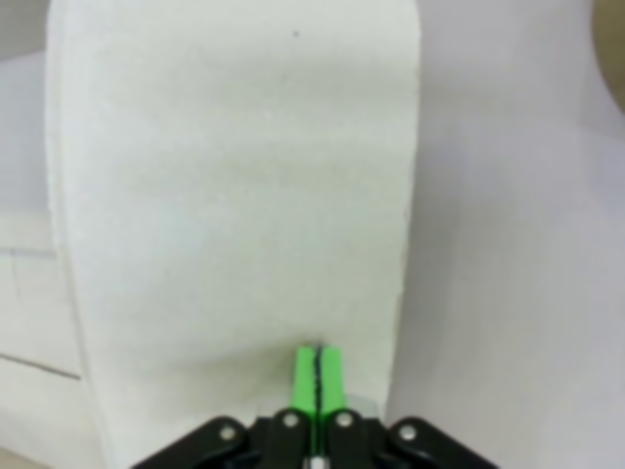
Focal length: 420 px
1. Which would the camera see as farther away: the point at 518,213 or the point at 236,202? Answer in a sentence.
When the point at 518,213 and the point at 236,202 are compared by camera distance, the farther is the point at 518,213.
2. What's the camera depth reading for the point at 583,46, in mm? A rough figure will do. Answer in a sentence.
In camera coordinates, the point at 583,46 has a depth of 175 mm.
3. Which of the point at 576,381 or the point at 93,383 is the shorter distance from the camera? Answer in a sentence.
For the point at 576,381 versus the point at 93,383, closer to the camera is the point at 93,383.
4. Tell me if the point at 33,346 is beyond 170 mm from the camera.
yes
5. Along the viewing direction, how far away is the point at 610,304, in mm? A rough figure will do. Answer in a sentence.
The camera is separated from the point at 610,304 by 209 mm.
